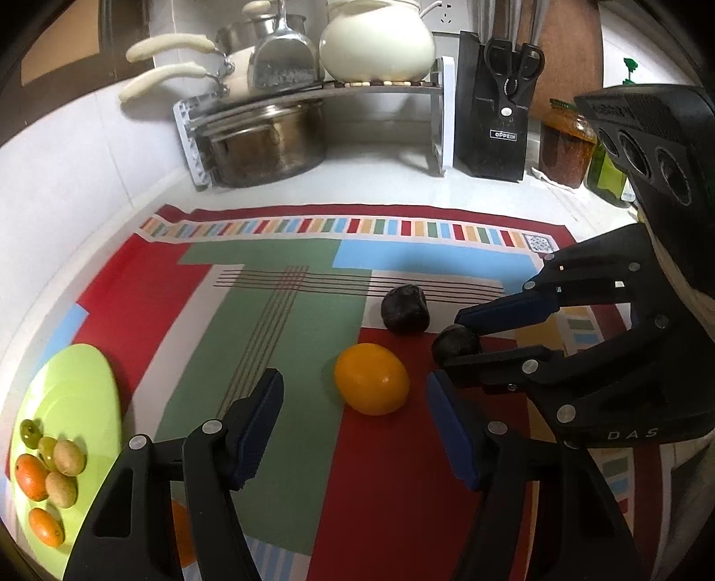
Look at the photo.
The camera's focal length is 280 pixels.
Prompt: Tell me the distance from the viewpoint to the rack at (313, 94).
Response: The rack at (313, 94) sits about 26.2 centimetres away.

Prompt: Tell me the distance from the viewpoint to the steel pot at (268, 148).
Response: The steel pot at (268, 148) sits about 31.8 centimetres away.

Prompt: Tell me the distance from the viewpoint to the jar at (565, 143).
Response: The jar at (565, 143) sits about 26.9 centimetres away.

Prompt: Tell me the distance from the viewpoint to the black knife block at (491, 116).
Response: The black knife block at (491, 116) sits about 26.4 centimetres away.

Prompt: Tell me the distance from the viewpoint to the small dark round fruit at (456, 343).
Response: The small dark round fruit at (456, 343) sits about 12.8 centimetres away.

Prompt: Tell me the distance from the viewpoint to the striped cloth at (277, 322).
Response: The striped cloth at (277, 322) sits about 17.5 centimetres away.

